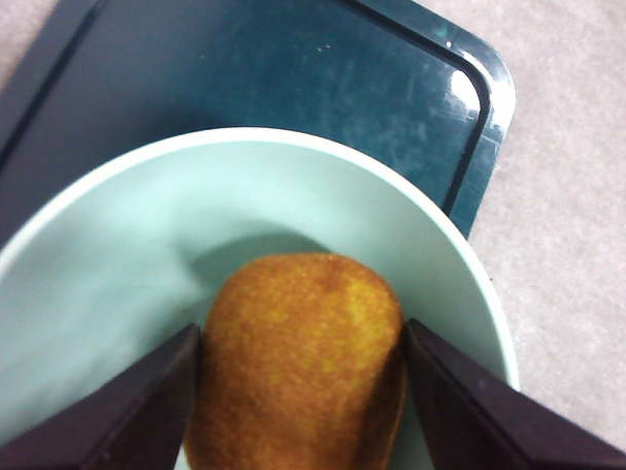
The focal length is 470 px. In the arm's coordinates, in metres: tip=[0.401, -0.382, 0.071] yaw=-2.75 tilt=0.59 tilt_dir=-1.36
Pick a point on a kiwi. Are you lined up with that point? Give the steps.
Kiwi: at (296, 363)
Spot straight below the gripper: (307, 335)
Gap right in the picture ~ -0.005 m
Gap up in the picture ~ -0.006 m
Picture right, in the arm's axes = (cos(yaw), sin(yaw)) = (cos(-2.75), sin(-2.75)) = (-0.924, -0.382)
Picture up, in the arm's axes = (-sin(yaw), cos(yaw)) = (0.382, -0.924)
Move = gap right * picture right + gap up * picture up = -0.005 * (-0.924, -0.382) + (-0.006) * (0.382, -0.924) = (0.002, 0.007) m
Goal = tip + move = (0.401, -0.382) + (0.002, 0.007) = (0.403, -0.375) m
Distance to move = sqrt(0.002**2 + 0.007**2) = 0.007 m
Lined up (within 0.02 m)? 0.007 < 0.02, so yes
